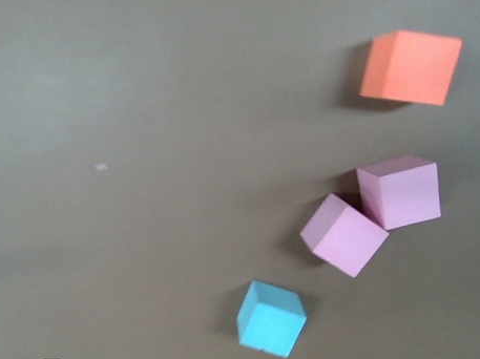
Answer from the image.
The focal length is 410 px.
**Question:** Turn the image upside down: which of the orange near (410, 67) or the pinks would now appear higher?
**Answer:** the pinks

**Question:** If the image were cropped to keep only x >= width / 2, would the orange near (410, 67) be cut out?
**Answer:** no

